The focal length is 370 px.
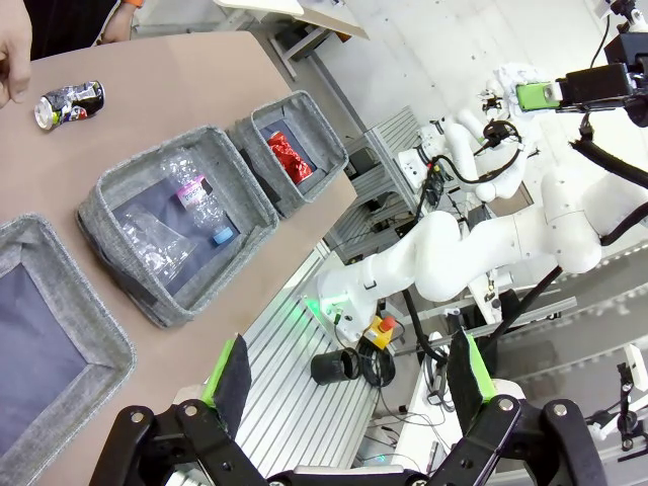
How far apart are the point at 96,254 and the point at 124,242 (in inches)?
2.82

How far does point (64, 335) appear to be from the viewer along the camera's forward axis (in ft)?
1.19

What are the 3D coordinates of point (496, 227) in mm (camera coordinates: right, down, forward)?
(357, -47, 726)

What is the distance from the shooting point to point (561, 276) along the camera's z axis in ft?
11.00

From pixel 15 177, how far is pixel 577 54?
376.0 centimetres

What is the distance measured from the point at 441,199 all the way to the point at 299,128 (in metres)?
1.50

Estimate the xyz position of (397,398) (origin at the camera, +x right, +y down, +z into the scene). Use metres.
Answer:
(0.215, 0.466, 1.073)

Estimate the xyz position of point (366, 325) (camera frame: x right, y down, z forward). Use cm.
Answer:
(10.4, 21.2, 100.4)

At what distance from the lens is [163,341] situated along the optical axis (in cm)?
47.8

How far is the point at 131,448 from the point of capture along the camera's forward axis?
0.08m

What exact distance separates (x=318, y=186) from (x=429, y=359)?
0.72 meters

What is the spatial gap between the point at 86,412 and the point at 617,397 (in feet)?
10.53

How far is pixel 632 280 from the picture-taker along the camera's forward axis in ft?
8.64

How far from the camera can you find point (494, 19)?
260.9cm

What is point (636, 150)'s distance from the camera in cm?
250.5

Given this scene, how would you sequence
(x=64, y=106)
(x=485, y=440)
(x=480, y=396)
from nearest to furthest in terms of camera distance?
(x=485, y=440) < (x=480, y=396) < (x=64, y=106)

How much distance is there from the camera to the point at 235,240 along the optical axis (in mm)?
643

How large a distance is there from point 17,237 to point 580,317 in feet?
12.29

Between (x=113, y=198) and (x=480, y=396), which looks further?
(x=113, y=198)

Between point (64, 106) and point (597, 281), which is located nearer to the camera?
point (64, 106)

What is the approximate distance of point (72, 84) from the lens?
463 millimetres

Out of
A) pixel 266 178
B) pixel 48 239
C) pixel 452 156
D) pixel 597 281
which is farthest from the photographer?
pixel 597 281
